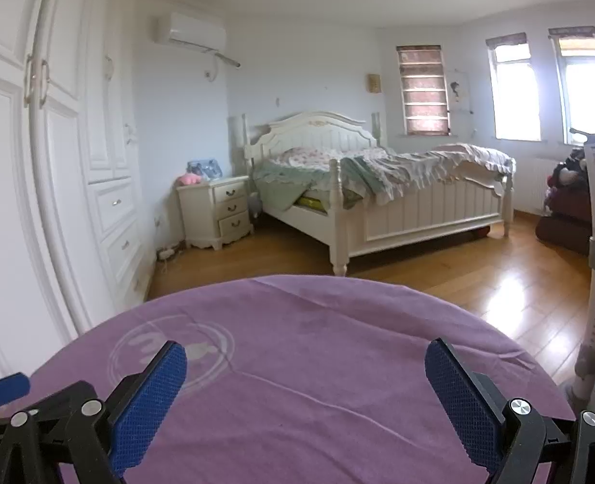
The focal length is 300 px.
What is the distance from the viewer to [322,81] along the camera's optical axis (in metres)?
3.581

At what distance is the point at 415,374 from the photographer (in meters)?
0.236

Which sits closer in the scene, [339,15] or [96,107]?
[96,107]

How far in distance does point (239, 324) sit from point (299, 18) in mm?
4258

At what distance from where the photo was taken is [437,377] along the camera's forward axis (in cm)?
9.2

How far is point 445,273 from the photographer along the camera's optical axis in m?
1.736

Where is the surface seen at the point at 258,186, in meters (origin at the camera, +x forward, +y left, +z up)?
(3.167, 0.421, 0.598)

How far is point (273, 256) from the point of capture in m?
2.290

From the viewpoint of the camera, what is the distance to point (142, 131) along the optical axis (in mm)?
2263

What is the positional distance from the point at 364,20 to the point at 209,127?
2.739 metres

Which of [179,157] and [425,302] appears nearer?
[425,302]

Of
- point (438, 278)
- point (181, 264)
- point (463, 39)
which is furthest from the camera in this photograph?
point (463, 39)

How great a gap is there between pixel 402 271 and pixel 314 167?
110.8 cm

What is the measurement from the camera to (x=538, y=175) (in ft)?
8.482

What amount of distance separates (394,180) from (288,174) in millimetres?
1153

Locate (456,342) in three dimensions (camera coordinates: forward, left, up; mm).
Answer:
(261, -162, -100)

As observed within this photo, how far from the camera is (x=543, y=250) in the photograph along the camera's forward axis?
6.200 feet

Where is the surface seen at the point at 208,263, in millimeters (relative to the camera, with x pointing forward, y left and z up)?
(2304, 711, -166)

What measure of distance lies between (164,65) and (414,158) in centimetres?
242.4

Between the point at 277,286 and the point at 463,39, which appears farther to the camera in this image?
the point at 463,39

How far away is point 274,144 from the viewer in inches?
136.17

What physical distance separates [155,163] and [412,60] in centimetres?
381.1

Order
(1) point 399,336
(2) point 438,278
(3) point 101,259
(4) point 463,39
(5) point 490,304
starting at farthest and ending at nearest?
1. (4) point 463,39
2. (2) point 438,278
3. (5) point 490,304
4. (3) point 101,259
5. (1) point 399,336
